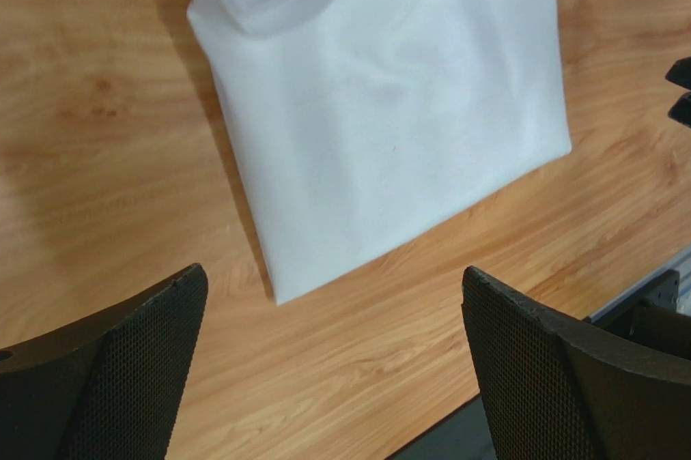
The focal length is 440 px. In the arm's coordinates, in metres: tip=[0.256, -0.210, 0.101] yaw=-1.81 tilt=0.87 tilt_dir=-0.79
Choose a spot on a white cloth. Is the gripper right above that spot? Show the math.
White cloth: at (388, 69)
Where the gripper would land: (239, 228)
Error right in the picture: about 0.080 m
Error up in the picture: about 0.084 m
Picture right, in the arm's axes = (cos(yaw), sin(yaw)) = (cos(-1.81), sin(-1.81)) = (-0.237, -0.972)
Picture up, in the arm's axes = (-sin(yaw), cos(yaw)) = (0.972, -0.237)
Move = error right * picture right + error up * picture up = 0.080 * (-0.237, -0.972) + 0.084 * (0.972, -0.237) = (0.063, -0.098) m
New position = tip + move = (0.256, -0.210) + (0.063, -0.098) = (0.319, -0.308) m
Distance to move = sqrt(0.063^2 + (-0.098)^2) = 0.117 m
Lined up (within 0.02 m)? 0.117 >= 0.02, so no
